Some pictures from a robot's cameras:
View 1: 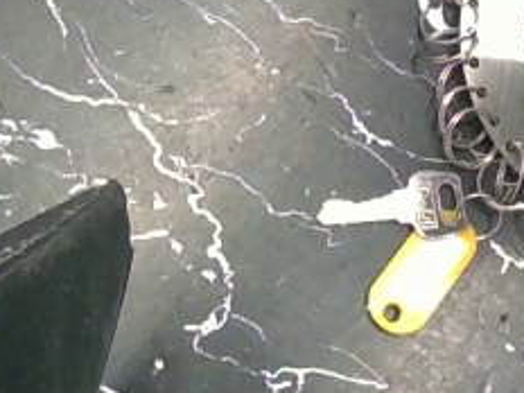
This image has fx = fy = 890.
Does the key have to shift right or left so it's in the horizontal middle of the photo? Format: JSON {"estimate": "left"}
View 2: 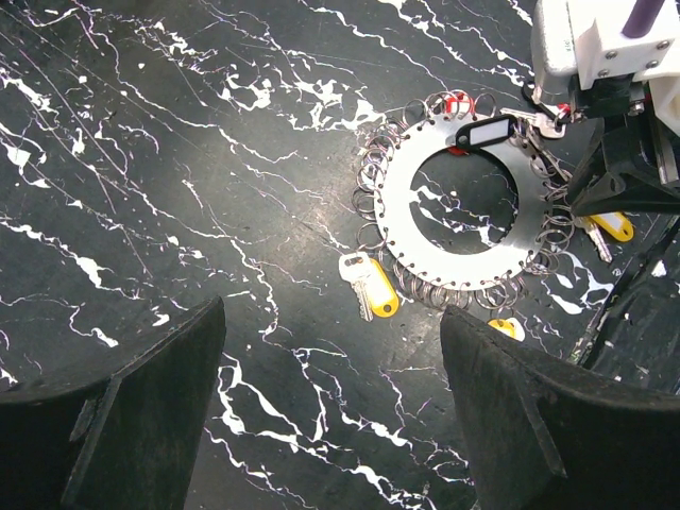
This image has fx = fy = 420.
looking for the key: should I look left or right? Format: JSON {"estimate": "right"}
